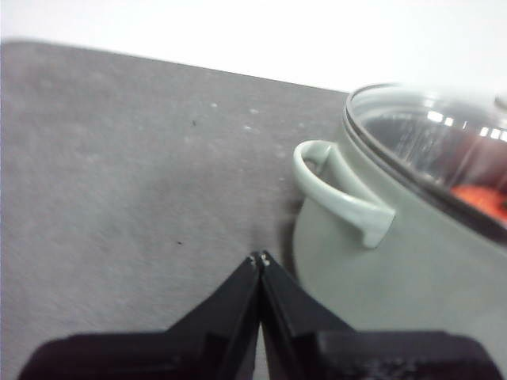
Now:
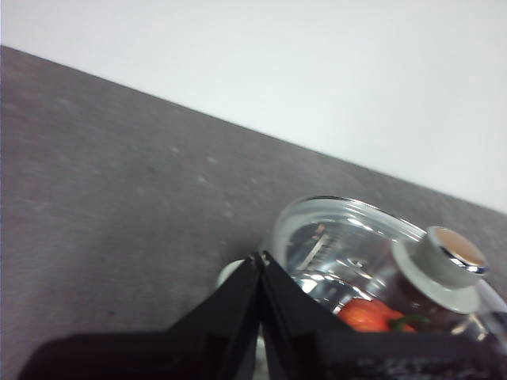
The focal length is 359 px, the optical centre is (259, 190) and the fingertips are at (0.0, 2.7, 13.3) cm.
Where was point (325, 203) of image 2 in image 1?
[390, 96]
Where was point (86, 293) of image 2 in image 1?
[144, 233]
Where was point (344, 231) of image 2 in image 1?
[421, 130]
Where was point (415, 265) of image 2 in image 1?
out of view
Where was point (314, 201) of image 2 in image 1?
[374, 92]
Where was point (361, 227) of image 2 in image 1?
[440, 124]
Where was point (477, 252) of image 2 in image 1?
out of view
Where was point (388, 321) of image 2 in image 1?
[500, 204]
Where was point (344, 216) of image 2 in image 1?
[420, 111]
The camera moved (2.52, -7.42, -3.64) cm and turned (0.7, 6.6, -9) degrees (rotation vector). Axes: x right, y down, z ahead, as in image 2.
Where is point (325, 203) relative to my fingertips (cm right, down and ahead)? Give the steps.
Match in image 1: (390, 96)
Lens distortion: small
With the camera's turn undone = (390, 96) rotated by (-0.7, -6.6, 9) degrees = (357, 122)
Parallax in y = 122 − 203 = -81 px
Pixels from centre = 122 − 190 = -68 px
Depth = (focal length × move down − pixels from centre × move ahead) / parallax = (359 × (-7.42) − (-68) × (-3.64)) / (-81) = (-2663.78 − 247.52) / (-81) = -2911.3 / (-81) = 35.9 cm
Right of the camera = (x − centre x) × depth / focal length = (325 − 259) × 35.9 / 359 = 6.6 cm
Down from the camera = (y − centre y) × depth / focal length = (203 − 190) × 35.9 / 359 = 1.3 cm
Offset = (right, down, depth) − fingertips = (6.6, 1.3, 35.9) − (0.0, 2.7, 13.3) = (6.6, -1.4, 22.6) cm
Would closing now pinch that exact spot? no
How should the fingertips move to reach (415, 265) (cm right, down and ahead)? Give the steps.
Match in image 1: out of view, so can't triangulate
Depth by eye ≈ 25.8 cm
Right of the camera = (x − centre x) × depth / focal length = (415 − 259) × 25.8 / 359 = 11.2 cm
Down from the camera = (y − centre y) × depth / focal length = (265 − 190) × 25.8 / 359 = 5.4 cm
Offset = (right, down, depth) − fingertips = (11.2, 5.4, 25.8) − (0.0, 2.7, 13.3) = (11.2, 2.7, 12.5) cm
Would closing now pinch that exact spot? no
